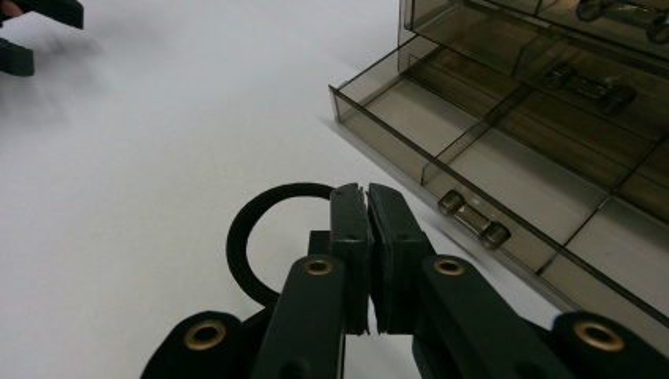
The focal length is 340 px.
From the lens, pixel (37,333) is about 17.3 cm away.
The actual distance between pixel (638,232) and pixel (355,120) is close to 15.6 cm.
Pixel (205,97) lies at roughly 27.2 cm from the camera.
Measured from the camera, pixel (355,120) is 21.2 cm away.
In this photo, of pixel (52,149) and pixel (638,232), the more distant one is pixel (52,149).
